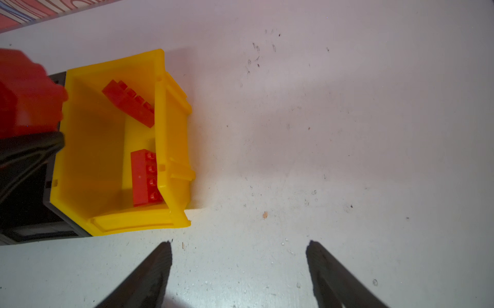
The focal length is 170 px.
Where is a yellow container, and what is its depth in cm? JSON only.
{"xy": [91, 183], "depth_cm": 20.2}
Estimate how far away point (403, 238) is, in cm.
18.4
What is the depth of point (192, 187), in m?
0.232
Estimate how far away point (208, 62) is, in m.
0.269
